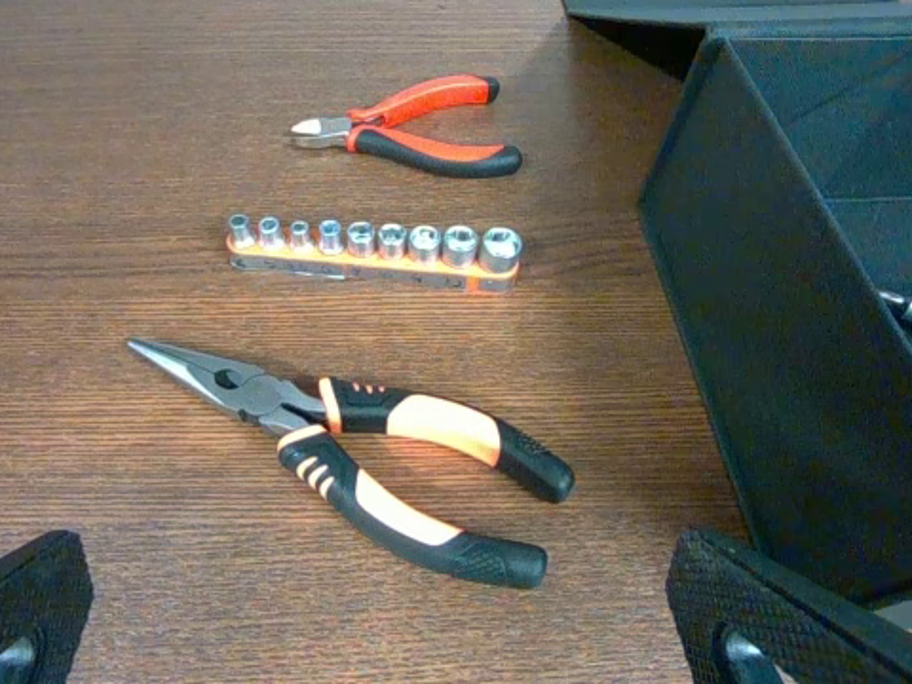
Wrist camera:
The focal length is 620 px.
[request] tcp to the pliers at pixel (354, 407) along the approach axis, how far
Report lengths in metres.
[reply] 0.109
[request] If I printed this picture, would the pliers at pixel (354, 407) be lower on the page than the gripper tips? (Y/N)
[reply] N
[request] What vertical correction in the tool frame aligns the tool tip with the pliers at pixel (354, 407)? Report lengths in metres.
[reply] down: 0.040
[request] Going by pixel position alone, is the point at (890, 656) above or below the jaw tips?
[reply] below
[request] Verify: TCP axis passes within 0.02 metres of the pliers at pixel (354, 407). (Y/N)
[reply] N
